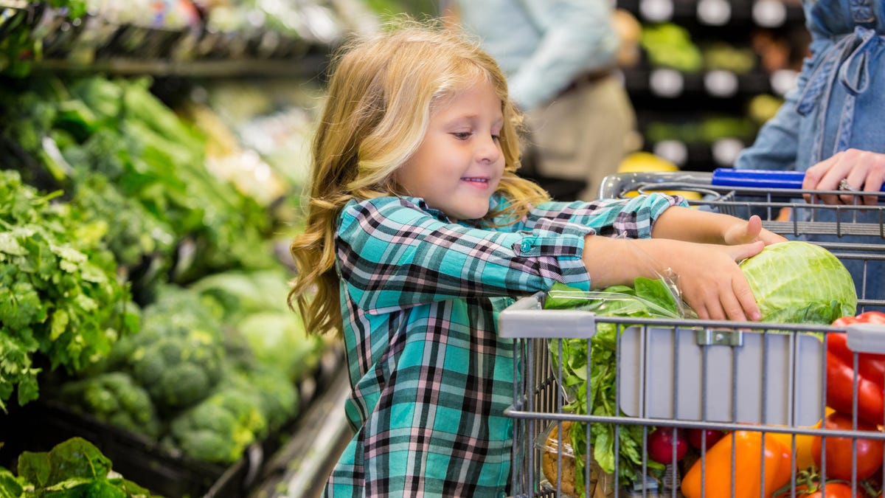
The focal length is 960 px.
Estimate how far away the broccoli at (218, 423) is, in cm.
271.5
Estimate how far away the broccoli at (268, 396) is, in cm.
309.6
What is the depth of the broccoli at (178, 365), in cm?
270.5
